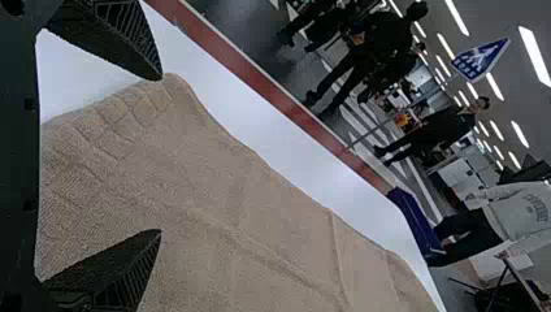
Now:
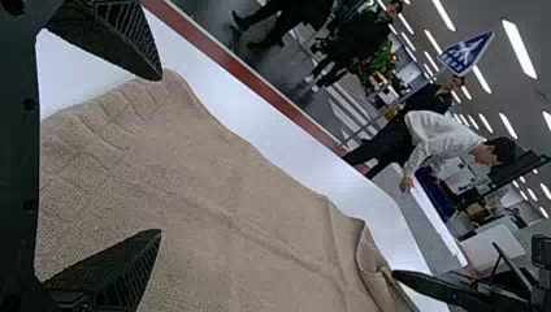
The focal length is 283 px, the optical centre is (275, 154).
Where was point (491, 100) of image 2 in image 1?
[503, 107]
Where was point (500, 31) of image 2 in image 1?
[516, 36]
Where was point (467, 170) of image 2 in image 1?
[475, 178]
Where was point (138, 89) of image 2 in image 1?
[139, 94]
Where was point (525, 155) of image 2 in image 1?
[537, 165]
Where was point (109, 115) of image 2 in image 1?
[107, 122]
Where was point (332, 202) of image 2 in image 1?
[336, 214]
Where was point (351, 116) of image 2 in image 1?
[359, 118]
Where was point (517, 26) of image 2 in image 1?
[533, 32]
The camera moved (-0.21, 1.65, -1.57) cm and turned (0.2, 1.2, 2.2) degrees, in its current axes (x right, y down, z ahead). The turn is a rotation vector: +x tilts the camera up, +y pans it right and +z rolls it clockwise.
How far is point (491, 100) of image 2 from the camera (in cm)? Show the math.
In image 1: (503, 107)
Lens distortion: small
With the camera's turn undone = (503, 107) rotated by (-0.2, -1.2, -2.2) degrees = (491, 100)
Shift in x = 491 - 491 = 0 px, too small to triangulate
Estimated depth ≈ 619.4 cm
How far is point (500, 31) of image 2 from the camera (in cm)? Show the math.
In image 1: (516, 36)
Lens distortion: small
With the camera's turn undone = (516, 36) rotated by (-0.2, -1.2, -2.2) degrees = (501, 30)
Shift in x = 501 - 500 = 1 px, too small to triangulate
Estimated depth ≈ 436.9 cm
